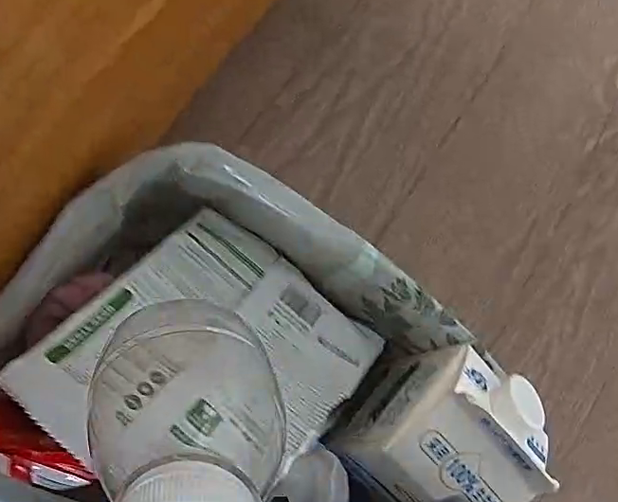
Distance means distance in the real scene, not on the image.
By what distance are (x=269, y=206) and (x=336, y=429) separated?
124 mm

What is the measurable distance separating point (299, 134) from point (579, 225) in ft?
1.007

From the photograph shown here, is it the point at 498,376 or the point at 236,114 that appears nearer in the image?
the point at 498,376

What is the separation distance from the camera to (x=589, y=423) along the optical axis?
0.542 metres

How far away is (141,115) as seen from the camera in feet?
1.040

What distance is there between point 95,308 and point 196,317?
12.3 centimetres

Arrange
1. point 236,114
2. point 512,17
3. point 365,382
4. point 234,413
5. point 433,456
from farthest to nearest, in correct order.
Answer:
point 512,17 → point 236,114 → point 365,382 → point 433,456 → point 234,413

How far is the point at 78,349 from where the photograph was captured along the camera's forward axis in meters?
0.248

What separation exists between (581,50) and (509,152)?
0.670 feet

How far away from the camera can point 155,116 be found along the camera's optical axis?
35.6 cm

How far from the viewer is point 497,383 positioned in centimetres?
26.8

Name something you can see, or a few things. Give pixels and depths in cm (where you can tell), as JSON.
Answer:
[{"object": "lined trash bin", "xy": [259, 184], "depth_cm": 29.3}, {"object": "white-and-green paper packet", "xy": [259, 307], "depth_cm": 30.3}, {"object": "clear plastic bottle", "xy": [183, 392]}, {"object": "milk carton", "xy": [458, 439], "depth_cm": 24.9}]

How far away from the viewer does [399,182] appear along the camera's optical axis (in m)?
0.523

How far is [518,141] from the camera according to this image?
0.568 m

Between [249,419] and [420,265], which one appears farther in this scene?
[420,265]

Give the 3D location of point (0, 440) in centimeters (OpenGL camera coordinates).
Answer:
(-12.9, -7.7, -21.1)

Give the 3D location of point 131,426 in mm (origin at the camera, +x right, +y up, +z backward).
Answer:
(-41, -40, -126)

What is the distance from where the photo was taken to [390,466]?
0.261 metres
